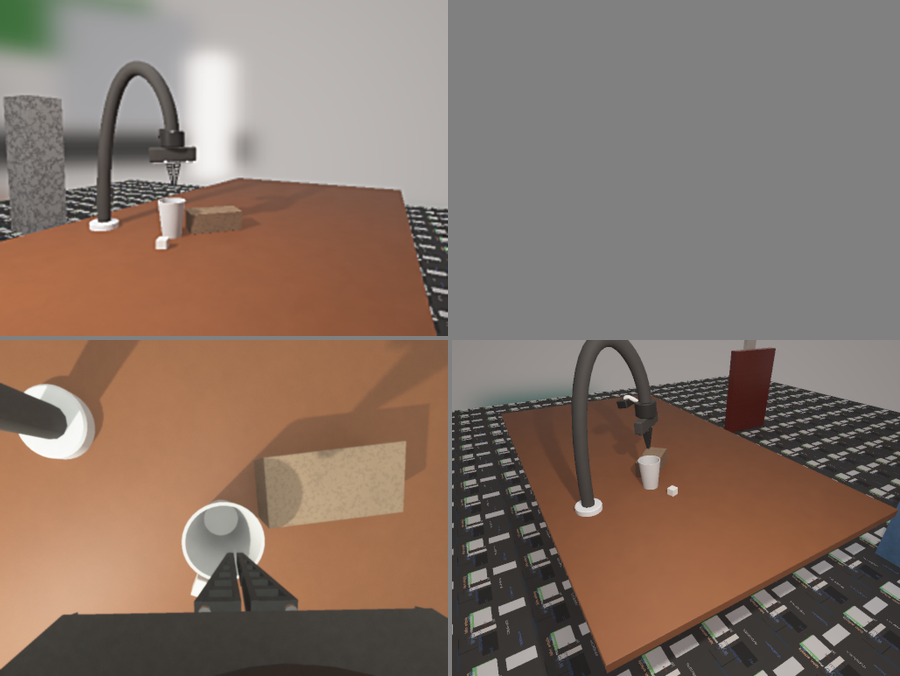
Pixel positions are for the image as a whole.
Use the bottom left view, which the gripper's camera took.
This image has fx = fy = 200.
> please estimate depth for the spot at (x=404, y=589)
About 338 millimetres.
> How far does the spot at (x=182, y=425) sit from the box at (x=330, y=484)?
About 209 millimetres.
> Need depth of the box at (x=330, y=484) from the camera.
Roughly 238 millimetres.
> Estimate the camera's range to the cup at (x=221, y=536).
Roughly 301 millimetres from the viewpoint.
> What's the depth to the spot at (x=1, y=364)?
Maybe 259 millimetres.
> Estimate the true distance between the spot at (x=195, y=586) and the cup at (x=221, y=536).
82 millimetres or so.
